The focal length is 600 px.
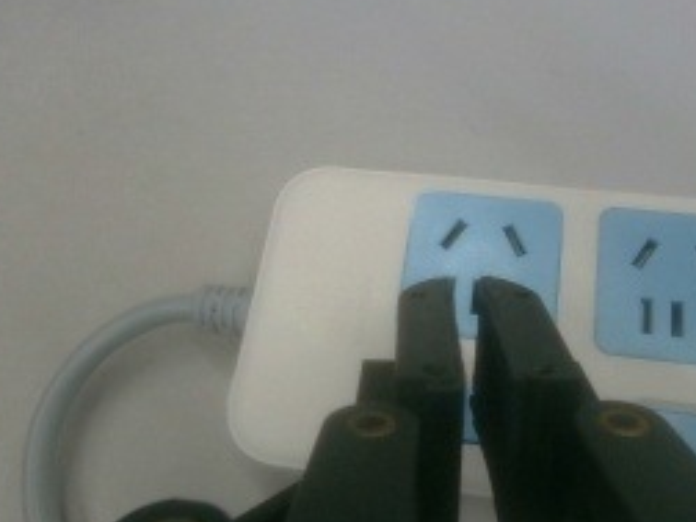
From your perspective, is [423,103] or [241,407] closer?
[241,407]

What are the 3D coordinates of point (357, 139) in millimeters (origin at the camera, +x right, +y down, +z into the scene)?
(4, -36, 183)

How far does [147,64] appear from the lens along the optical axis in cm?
20.5

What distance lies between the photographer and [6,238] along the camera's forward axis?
18.8 cm

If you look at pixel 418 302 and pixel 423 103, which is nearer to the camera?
pixel 418 302

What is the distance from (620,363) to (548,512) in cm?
5.3

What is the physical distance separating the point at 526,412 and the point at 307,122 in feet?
0.44

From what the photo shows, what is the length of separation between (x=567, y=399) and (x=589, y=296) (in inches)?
2.29

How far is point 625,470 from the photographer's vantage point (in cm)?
5.9

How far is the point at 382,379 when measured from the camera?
0.280ft

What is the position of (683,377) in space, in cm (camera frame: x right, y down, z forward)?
(6.8, 2.3, 11.4)

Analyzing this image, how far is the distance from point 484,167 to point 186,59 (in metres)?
0.10

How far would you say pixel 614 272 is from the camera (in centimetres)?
12.4

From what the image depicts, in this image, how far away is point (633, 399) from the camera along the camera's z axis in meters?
0.11

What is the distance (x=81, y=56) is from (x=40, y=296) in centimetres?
8.4

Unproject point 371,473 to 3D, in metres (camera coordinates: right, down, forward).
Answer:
(0.003, 0.022, 0.062)

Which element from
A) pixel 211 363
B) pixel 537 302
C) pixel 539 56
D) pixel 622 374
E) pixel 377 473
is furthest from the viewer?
pixel 539 56

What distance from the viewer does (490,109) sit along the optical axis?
7.09 inches

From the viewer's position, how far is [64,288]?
0.586ft

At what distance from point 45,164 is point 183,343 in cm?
7.7

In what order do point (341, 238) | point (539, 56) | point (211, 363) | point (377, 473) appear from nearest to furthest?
1. point (377, 473)
2. point (341, 238)
3. point (211, 363)
4. point (539, 56)

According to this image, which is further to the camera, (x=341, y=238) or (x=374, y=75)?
(x=374, y=75)

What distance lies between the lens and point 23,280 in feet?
0.60
